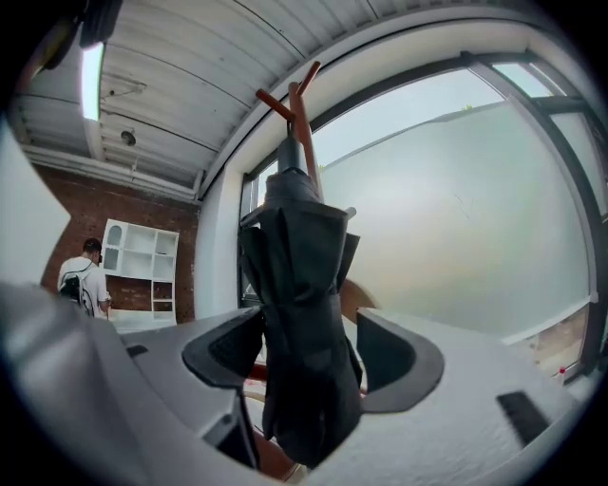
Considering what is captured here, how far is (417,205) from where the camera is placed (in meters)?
0.593

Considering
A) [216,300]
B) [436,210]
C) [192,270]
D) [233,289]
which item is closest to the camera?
[436,210]

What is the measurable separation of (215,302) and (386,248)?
140.9cm

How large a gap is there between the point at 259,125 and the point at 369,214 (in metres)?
1.280

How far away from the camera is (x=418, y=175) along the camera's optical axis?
0.594 metres

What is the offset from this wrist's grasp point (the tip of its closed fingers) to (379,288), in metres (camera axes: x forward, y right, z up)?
(0.555, 0.384, -0.190)

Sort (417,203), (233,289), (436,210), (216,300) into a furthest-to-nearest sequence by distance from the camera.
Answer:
1. (233,289)
2. (216,300)
3. (417,203)
4. (436,210)

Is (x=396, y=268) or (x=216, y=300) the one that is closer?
(x=396, y=268)

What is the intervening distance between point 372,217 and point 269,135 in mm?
1264

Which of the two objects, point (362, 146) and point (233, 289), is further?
point (233, 289)

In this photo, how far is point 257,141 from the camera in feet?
4.176

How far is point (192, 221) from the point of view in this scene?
2.029 m

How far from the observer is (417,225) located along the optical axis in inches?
23.08

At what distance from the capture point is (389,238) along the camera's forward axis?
667mm

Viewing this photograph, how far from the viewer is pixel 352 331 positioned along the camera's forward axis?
67.5 centimetres

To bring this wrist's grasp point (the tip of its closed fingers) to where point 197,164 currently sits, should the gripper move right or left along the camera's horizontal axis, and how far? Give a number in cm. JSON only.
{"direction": "left", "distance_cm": 161.1}

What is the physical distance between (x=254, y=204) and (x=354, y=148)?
128.2cm

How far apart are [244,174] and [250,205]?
1.529 ft

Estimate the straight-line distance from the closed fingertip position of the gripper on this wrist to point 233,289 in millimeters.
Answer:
1446

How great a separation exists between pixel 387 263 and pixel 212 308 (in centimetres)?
145.3

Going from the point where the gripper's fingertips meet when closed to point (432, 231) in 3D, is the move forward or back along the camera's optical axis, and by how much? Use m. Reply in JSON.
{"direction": "forward", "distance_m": 0.432}

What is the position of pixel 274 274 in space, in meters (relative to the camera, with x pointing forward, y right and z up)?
(0.077, -0.017, -0.019)

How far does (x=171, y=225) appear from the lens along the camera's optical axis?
69.04 inches

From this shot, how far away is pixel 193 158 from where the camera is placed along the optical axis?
1583mm

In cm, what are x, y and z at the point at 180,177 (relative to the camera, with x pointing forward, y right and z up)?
(185.8, -211.5, 105.6)

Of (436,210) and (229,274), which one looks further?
(229,274)

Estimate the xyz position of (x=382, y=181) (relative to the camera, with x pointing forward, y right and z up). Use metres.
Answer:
(0.718, 0.433, 0.330)
